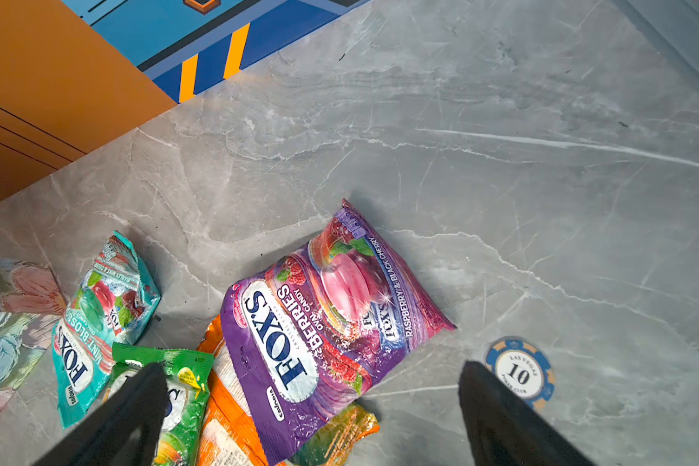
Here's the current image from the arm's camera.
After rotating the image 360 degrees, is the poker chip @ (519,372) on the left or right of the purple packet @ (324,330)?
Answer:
Right
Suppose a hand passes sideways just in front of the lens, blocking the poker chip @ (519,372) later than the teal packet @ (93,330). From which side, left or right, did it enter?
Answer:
Left
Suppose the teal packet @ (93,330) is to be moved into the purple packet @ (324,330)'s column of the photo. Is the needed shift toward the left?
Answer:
No
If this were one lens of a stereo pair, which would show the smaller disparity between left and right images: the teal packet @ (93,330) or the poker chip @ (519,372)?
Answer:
The teal packet
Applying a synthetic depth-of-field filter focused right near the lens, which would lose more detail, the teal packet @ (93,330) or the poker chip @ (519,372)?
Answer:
The teal packet
